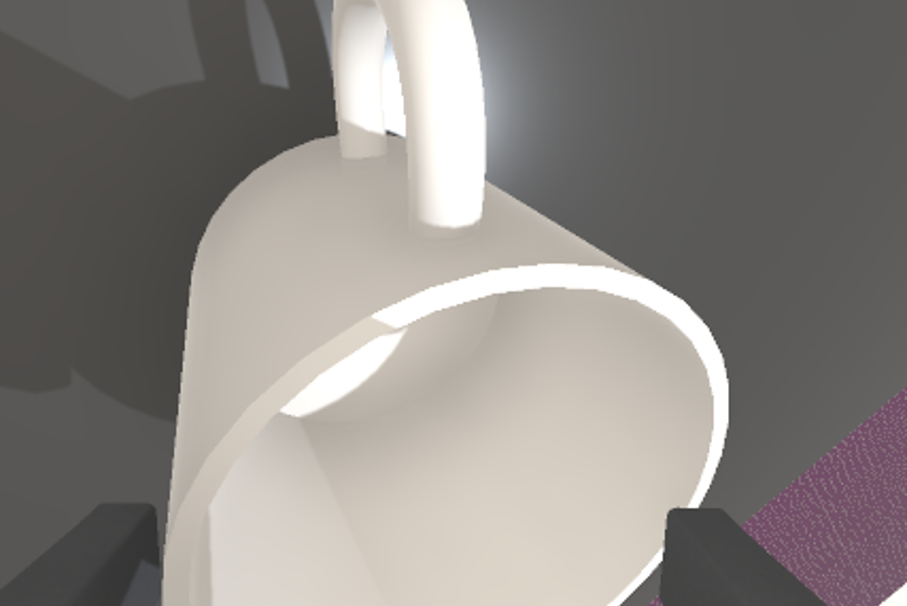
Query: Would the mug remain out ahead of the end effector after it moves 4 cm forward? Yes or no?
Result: Yes.
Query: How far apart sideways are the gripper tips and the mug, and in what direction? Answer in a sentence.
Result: The off-center distance of the mug from the gripper centerline is 0.7 cm right.
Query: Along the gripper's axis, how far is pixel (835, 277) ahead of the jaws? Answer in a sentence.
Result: Moving straight along its axis, the tool tip reaches the level of pixel (835, 277) after 13.4 cm.
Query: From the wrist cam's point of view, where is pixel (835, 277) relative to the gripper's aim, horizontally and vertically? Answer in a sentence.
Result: In its own frame, the gripper should go toward pixel (835, 277) by 17.5 cm right and 2.8 cm up.
